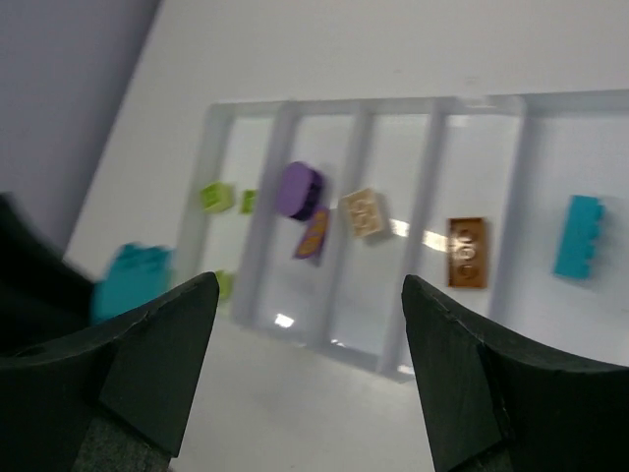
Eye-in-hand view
### I need to know whether the purple round block seen at <302, 182> is narrow enough for fingers that open to 10cm. Is it?
A. Yes
B. No
A. Yes

### Versus the purple round block seen at <302, 182>, is the small teal brick seen at <575, 253> further right or further left in the image?
A. right
B. left
A. right

### to bring the small teal brick seen at <575, 253> to the purple round block seen at <302, 182>, closer to camera or farther from camera?
A. farther
B. closer
A. farther

### Which direction on screen, down or up, brings the small teal brick seen at <575, 253> to the purple round block seen at <302, 182>?
A. down
B. up
B. up

